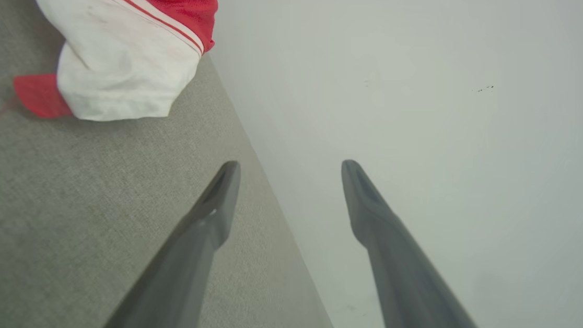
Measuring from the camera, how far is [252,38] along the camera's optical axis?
571 millimetres

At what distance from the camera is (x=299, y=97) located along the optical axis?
617mm

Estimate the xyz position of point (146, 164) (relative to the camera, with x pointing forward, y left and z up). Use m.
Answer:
(0.208, 0.117, -0.001)

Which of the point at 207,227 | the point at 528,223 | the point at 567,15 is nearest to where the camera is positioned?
the point at 207,227

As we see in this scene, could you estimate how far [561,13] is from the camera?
47.7cm

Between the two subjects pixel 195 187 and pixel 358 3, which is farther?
pixel 358 3

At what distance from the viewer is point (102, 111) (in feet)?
0.474

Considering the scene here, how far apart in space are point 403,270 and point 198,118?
28.0cm

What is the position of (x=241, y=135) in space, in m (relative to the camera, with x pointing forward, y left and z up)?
(0.397, 0.079, 0.045)

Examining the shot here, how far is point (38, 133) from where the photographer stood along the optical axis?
144mm

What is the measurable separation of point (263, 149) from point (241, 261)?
1.368 ft

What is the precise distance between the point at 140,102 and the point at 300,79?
18.81 inches

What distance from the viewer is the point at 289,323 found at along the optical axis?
364 millimetres

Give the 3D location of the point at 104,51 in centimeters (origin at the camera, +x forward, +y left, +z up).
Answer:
(14.6, 11.0, 6.6)

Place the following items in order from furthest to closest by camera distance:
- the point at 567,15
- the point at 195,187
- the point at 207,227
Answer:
the point at 567,15
the point at 195,187
the point at 207,227

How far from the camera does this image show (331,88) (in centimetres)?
59.9

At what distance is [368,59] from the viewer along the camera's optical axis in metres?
0.564

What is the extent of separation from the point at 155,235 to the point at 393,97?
0.567 meters

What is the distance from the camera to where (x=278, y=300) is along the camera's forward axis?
35.3 centimetres

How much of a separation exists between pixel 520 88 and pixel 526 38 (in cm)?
10.9

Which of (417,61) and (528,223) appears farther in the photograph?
(528,223)

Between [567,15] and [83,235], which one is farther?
[567,15]

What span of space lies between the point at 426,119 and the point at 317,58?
12.00 inches
